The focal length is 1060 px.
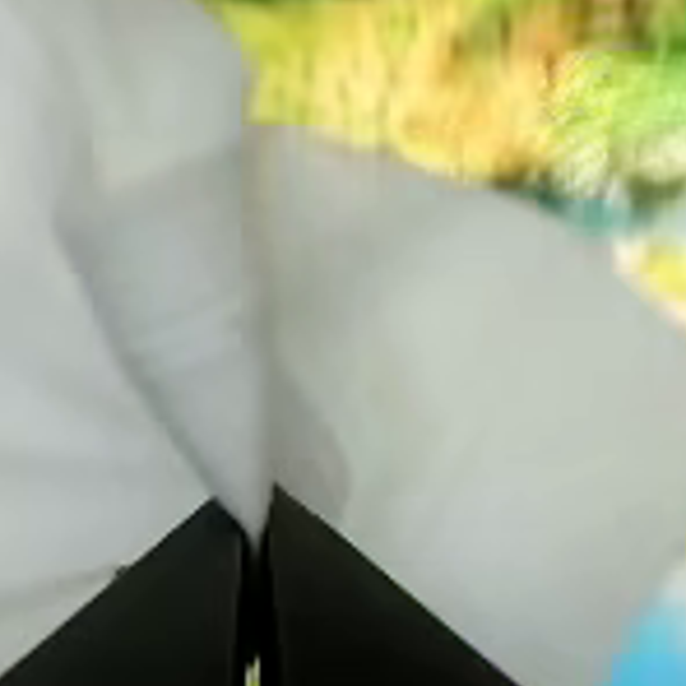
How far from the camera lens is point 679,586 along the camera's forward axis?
214 millimetres

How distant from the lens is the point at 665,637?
217mm

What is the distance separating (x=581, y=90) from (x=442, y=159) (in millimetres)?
29

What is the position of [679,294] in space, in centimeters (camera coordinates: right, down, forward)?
(6.4, -0.9, 21.0)

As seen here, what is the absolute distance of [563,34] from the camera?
213 millimetres

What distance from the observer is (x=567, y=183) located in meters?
0.21

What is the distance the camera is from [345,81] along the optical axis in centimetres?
22.2

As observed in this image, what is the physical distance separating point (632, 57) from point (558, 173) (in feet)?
0.08

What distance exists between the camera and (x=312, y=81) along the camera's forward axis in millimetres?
223

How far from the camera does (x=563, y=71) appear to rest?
21.3 centimetres

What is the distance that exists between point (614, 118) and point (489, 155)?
2.4cm

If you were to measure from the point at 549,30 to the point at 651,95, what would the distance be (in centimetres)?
2.3

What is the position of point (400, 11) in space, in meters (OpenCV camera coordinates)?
(0.011, -0.066, 0.220)

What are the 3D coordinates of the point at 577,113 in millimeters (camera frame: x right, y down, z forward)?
(45, -44, 213)

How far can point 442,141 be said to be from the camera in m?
0.22

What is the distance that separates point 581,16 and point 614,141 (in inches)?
0.97

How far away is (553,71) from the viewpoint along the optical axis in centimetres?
21.3
